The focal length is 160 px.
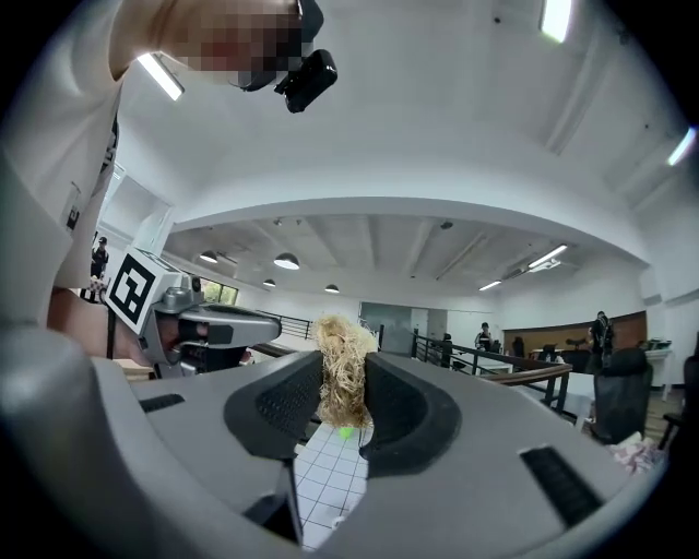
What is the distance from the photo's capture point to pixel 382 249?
4.442 meters

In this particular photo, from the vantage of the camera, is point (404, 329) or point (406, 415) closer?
point (406, 415)

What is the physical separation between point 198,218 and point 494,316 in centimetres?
783.3

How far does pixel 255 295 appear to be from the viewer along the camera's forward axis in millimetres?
6543

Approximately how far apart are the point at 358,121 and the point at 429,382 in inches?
87.11

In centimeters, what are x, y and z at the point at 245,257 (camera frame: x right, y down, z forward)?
(-343.1, -58.6, 510.3)

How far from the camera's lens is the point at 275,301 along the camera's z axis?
20.820 ft

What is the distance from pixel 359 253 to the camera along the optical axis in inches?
188.59

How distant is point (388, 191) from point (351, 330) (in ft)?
4.051

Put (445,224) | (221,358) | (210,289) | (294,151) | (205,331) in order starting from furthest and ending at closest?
(210,289) > (445,224) > (294,151) > (221,358) > (205,331)

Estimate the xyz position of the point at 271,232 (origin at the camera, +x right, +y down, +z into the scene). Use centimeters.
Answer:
(-201.9, -114.6, 417.7)

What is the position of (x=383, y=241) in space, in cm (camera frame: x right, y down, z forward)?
(96.4, -83.2, 411.6)

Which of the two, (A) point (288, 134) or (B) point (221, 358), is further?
(A) point (288, 134)

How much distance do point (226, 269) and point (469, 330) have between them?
26.928 ft

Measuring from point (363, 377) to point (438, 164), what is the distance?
1.629 m

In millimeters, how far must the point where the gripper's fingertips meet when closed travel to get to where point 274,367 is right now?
43

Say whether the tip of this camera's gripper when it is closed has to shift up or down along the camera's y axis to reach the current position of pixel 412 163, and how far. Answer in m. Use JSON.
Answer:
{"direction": "up", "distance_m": 0.983}

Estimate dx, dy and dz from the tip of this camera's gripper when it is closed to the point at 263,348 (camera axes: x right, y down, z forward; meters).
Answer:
(-0.559, 0.460, 0.906)

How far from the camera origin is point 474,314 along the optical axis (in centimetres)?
472.7

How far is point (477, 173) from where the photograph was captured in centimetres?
104.6

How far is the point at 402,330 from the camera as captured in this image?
5420mm

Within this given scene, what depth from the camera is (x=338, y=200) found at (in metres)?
1.216

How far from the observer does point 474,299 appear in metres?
4.900

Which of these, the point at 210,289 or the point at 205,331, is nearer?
the point at 205,331

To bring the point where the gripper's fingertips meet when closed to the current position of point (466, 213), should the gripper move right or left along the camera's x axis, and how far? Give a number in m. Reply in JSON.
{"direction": "right", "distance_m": 0.935}

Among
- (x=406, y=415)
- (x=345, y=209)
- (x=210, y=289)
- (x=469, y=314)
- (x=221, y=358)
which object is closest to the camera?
(x=406, y=415)

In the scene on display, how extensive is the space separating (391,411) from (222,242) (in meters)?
6.025
